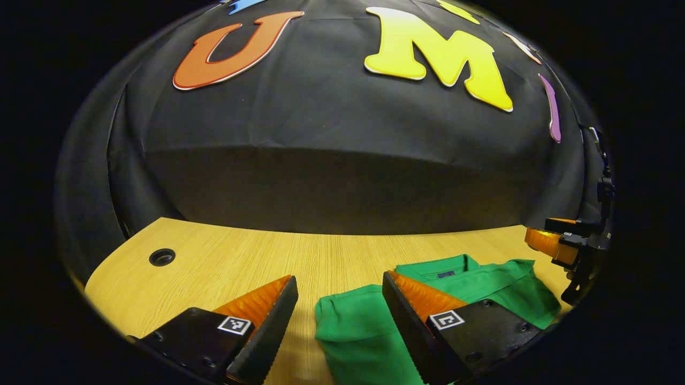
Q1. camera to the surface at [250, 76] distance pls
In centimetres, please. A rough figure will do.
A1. 17

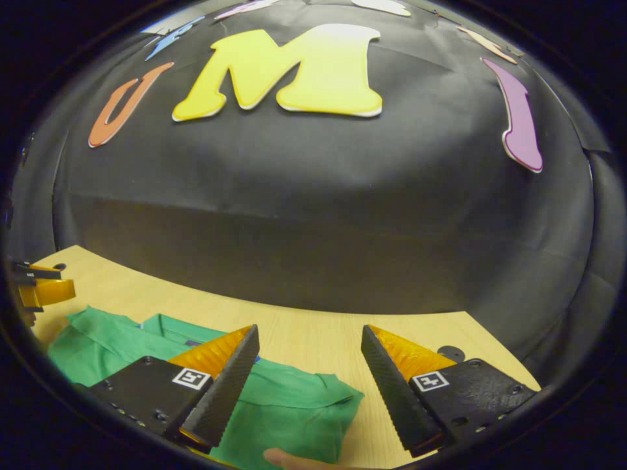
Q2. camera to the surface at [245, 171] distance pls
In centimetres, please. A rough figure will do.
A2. 25

